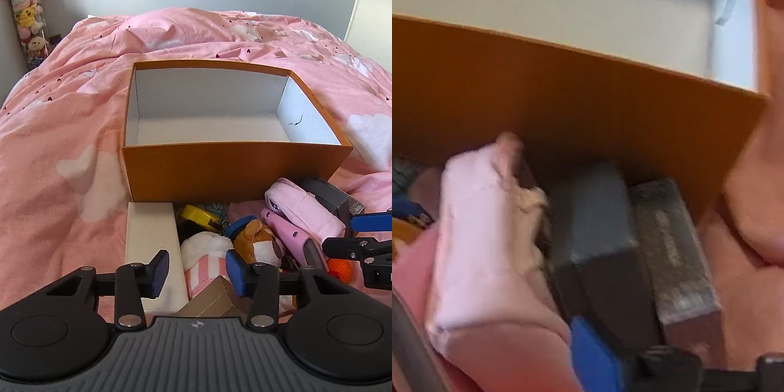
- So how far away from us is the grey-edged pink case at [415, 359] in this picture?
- ~0.192 metres.
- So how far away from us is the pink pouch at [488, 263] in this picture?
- ~0.190 metres.
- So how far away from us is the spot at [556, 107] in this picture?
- ~0.239 metres.
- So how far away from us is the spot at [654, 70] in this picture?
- ~0.209 metres.
